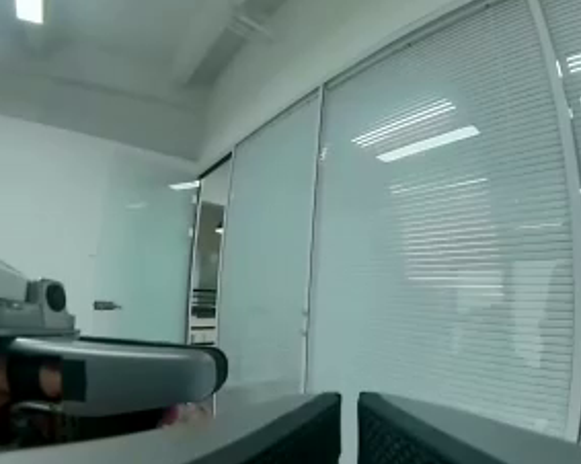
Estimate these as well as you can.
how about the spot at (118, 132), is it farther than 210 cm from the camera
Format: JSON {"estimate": true}
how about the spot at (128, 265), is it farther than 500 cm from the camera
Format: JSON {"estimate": false}
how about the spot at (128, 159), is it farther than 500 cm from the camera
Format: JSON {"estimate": false}
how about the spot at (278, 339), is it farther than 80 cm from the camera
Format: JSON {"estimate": true}
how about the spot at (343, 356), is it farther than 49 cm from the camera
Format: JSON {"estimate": true}
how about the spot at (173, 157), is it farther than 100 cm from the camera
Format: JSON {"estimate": true}
